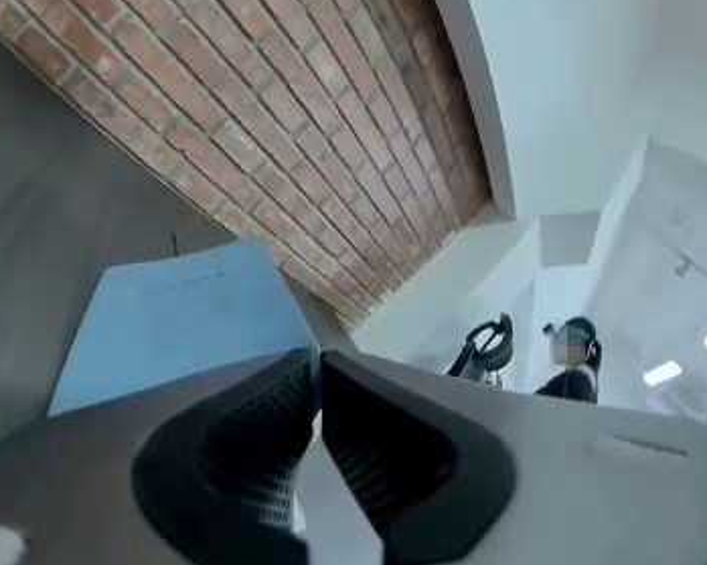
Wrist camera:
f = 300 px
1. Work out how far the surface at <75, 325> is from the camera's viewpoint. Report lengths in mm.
Approximately 169 millimeters.
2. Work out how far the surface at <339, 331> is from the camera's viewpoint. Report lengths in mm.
Approximately 837 millimeters.
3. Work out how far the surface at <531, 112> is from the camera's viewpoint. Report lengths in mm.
Approximately 698 millimeters.
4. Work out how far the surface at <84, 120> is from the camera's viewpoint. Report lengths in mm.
Approximately 319 millimeters.
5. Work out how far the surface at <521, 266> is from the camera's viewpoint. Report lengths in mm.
Approximately 1133 millimeters.
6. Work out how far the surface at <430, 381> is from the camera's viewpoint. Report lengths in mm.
Approximately 90 millimeters.
